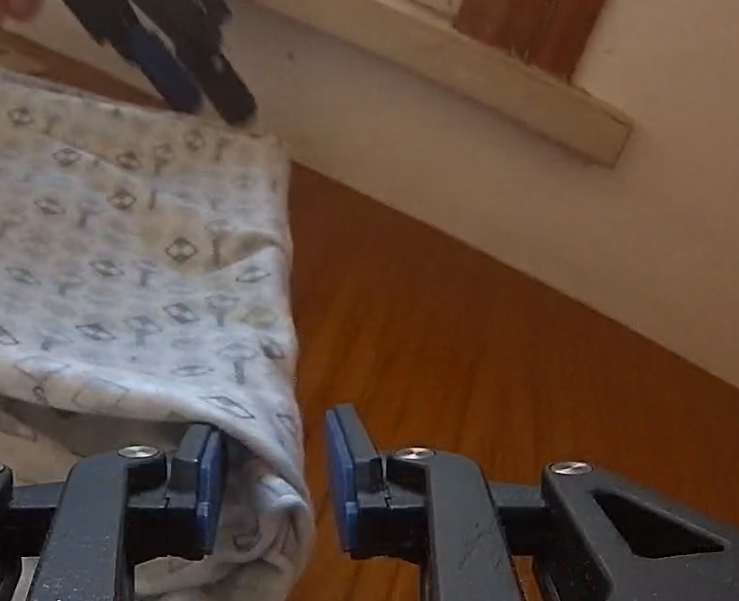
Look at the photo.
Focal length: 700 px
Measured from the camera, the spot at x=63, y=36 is 43.1 cm away.
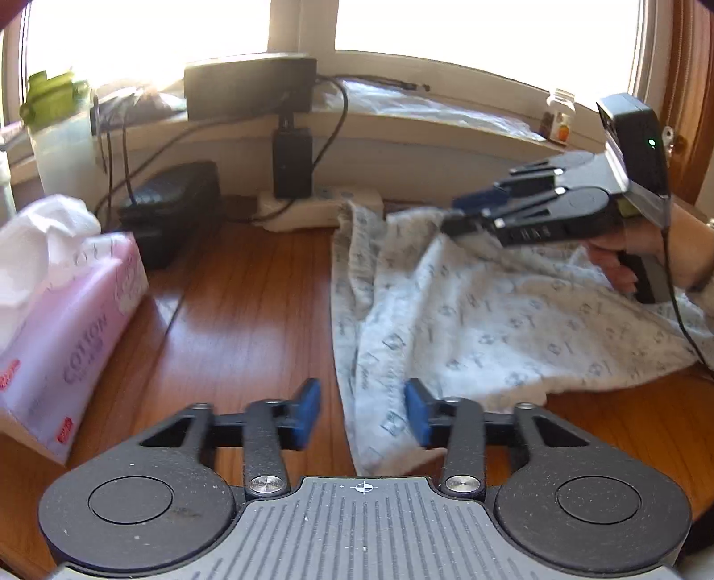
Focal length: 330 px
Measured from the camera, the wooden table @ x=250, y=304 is 23.0 cm away.
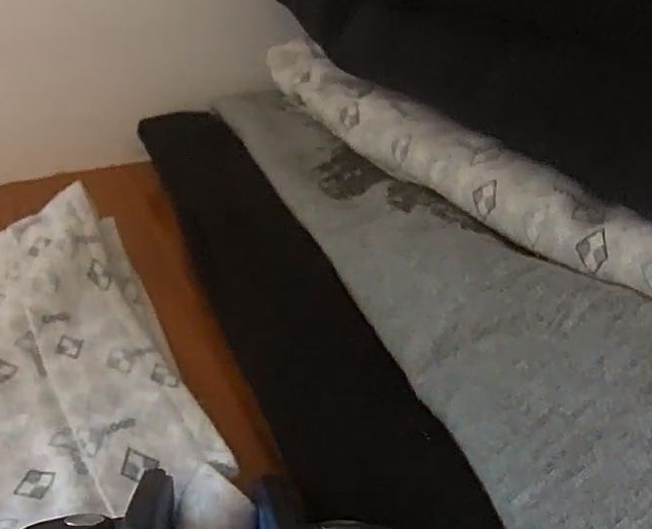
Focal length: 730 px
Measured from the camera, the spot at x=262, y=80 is 37.1 cm away.
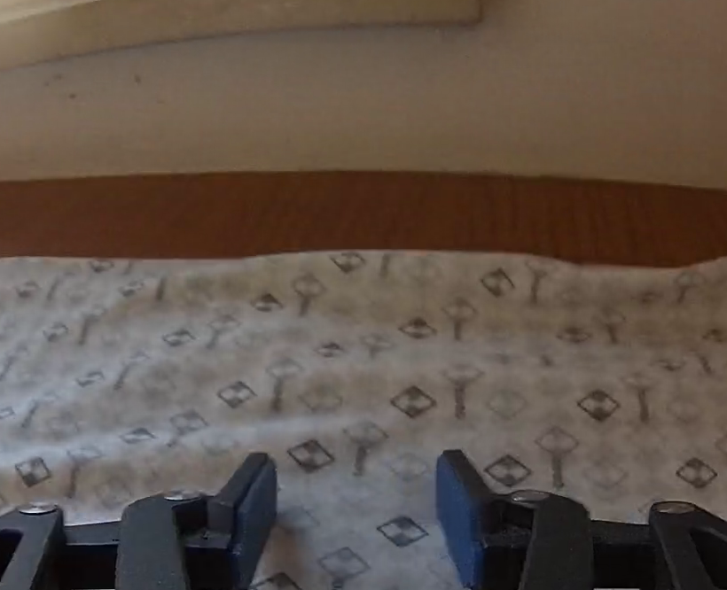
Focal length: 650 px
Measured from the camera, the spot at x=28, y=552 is 7.0 cm away.
